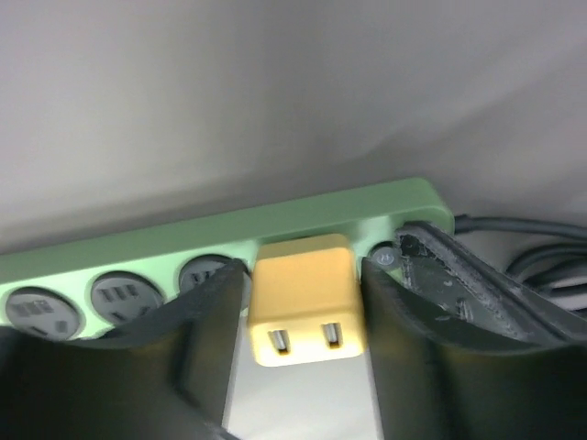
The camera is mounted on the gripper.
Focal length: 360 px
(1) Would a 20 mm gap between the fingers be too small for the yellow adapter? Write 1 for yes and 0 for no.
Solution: 1
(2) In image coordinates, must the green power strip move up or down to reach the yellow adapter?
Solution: down
